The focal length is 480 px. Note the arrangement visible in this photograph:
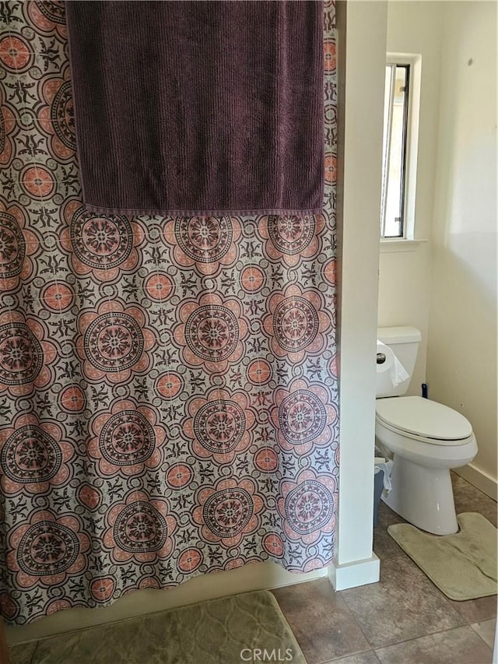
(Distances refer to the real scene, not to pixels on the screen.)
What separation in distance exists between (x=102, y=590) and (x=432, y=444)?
1.35 meters

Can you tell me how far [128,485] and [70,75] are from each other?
1.20 m

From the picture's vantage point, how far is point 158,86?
51.9 inches

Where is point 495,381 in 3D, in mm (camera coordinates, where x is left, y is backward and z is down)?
(-1159, -2268, 231)

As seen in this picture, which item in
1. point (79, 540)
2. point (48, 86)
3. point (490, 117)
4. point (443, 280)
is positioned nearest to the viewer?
point (48, 86)

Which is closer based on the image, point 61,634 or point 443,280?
point 61,634

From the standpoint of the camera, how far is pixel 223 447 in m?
1.59

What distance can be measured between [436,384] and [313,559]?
1.34 m

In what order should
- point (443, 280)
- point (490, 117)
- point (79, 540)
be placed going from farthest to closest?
point (443, 280) > point (490, 117) > point (79, 540)

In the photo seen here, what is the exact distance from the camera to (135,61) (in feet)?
4.23

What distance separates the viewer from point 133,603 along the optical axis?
1.67 meters

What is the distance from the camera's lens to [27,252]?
4.43 ft

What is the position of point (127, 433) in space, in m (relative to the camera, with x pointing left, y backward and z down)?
(0.38, -1.50, 0.32)

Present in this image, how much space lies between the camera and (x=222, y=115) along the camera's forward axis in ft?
4.52

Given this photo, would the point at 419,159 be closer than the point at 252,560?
No

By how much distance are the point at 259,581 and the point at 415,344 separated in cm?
135

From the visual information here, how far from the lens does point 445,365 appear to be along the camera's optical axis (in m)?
2.59

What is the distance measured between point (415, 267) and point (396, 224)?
25 centimetres

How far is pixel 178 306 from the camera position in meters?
1.48

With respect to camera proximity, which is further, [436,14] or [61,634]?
[436,14]

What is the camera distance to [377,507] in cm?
209

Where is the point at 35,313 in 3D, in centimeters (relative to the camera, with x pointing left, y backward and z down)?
(61, -137, -5)

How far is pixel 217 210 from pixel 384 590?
1.48 m
